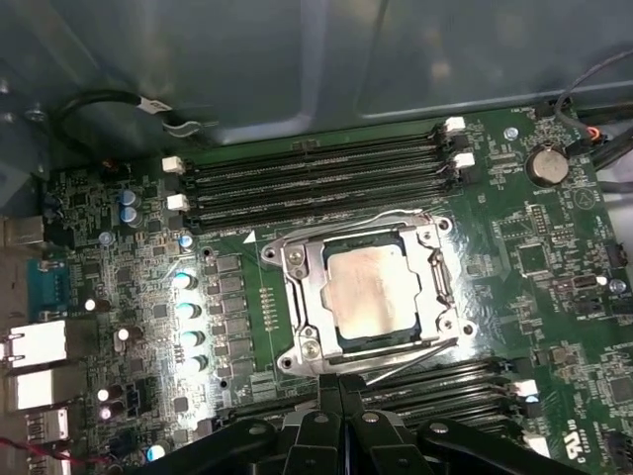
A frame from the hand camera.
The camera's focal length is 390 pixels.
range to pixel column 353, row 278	0.20 m.
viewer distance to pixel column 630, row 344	0.21 m.
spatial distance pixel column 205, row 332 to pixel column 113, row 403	0.05 m.
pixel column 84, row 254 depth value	0.20 m.
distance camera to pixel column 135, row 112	0.17 m.
